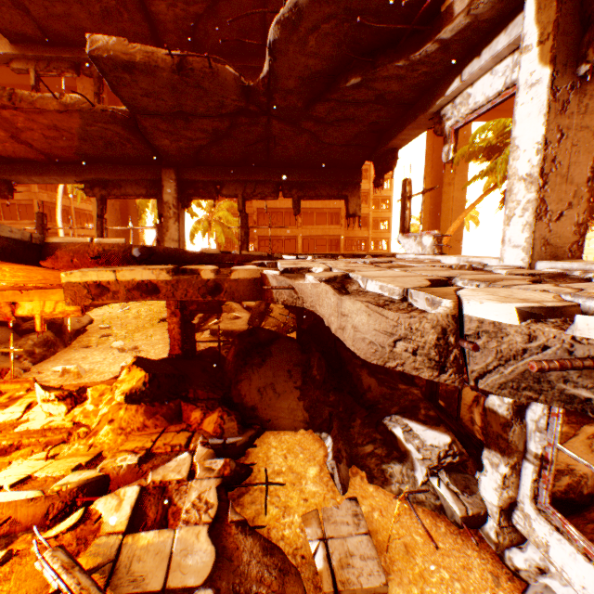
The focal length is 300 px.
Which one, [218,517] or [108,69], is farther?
[108,69]

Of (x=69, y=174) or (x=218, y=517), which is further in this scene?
(x=69, y=174)

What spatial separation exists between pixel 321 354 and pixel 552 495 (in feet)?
12.7

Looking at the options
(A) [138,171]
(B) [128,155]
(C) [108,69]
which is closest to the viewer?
(C) [108,69]

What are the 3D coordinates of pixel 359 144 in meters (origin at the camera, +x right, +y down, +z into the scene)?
(1.42, -3.45, 6.71)

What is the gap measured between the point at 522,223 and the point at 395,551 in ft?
12.8

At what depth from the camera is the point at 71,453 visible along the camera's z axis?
16.0ft

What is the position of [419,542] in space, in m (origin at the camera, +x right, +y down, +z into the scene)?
(1.47, 2.96, 3.58)

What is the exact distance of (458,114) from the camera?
432 cm

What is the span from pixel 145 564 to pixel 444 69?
7095 mm

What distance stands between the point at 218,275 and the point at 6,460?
510 centimetres

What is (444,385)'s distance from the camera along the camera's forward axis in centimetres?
585

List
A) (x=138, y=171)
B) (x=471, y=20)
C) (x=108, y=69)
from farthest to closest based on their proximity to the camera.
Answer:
(x=138, y=171), (x=108, y=69), (x=471, y=20)

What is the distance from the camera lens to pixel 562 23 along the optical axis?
2.63 m

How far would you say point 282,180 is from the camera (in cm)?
786

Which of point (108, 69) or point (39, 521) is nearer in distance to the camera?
point (39, 521)

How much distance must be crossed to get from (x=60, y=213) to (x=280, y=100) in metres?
27.5

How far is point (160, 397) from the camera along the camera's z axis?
5574 millimetres

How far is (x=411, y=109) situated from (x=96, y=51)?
4.99 metres

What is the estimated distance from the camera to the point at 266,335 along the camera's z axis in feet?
23.6

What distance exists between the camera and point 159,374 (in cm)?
544

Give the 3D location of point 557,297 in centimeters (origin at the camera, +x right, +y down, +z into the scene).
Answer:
(108, 0, 123)

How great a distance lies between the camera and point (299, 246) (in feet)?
111
